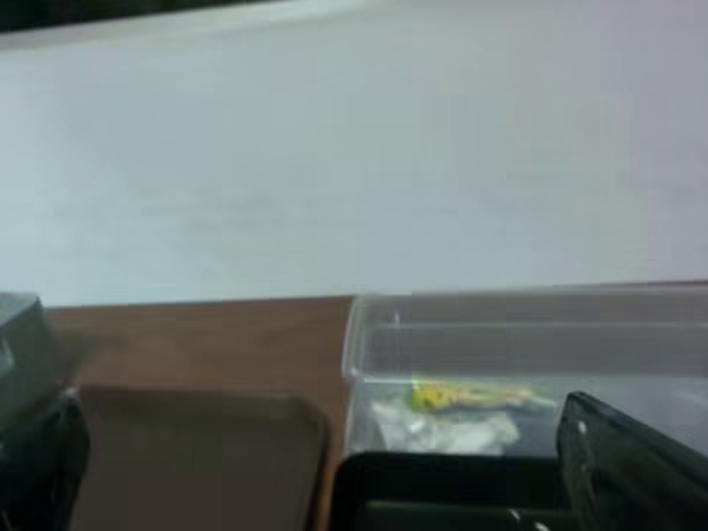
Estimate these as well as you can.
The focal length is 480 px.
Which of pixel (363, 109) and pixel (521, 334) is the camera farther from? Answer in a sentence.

Measured from the camera, the farther of pixel (363, 109) and pixel (521, 334) is pixel (363, 109).

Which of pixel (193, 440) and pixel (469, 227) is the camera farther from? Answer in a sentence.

Measured from the camera, the farther of pixel (193, 440) and pixel (469, 227) is pixel (469, 227).

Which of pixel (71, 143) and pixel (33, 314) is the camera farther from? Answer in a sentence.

Measured from the camera, the farther of pixel (71, 143) and pixel (33, 314) is pixel (71, 143).

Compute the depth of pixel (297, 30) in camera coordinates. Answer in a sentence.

The camera's distance to pixel (297, 30) comes out to 53.9 cm.

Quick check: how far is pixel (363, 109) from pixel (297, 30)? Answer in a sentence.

Measured in 3D, the distance from pixel (363, 109) to pixel (297, 30) is 11.7 cm.

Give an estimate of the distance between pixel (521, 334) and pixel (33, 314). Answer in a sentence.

A string stretched from pixel (521, 334) to pixel (33, 314) would measure 48.3 cm.

